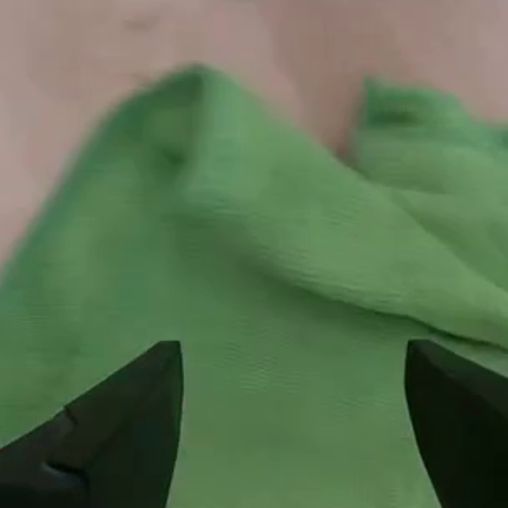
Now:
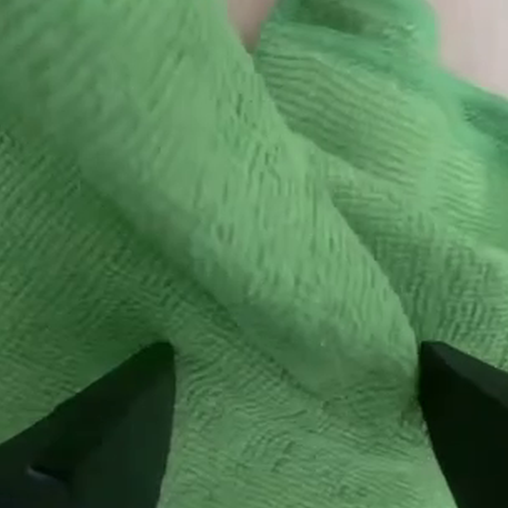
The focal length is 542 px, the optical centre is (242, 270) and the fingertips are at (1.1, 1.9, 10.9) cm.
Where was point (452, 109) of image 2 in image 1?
[490, 145]
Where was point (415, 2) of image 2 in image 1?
[439, 94]
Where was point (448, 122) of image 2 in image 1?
[488, 155]
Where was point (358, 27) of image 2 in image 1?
[410, 119]
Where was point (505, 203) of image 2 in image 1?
out of view
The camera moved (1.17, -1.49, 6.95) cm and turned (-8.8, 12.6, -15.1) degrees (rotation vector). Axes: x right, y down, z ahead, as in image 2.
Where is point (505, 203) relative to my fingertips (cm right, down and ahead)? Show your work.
Same point in image 1: out of view, so can't triangulate
Depth by eye ≈ 14.0 cm
Right of the camera = (x − centre x) × depth / focal length = (505 − 242) × 14.0 / 542 = 6.8 cm
Down from the camera = (y − centre y) × depth / focal length = (203 − 270) × 14.0 / 542 = -1.7 cm
Offset = (right, down, depth) − fingertips = (6.8, -1.7, 14.0) − (1.1, 1.9, 10.9) = (5.7, -3.6, 3.1) cm
Between the fingers? no
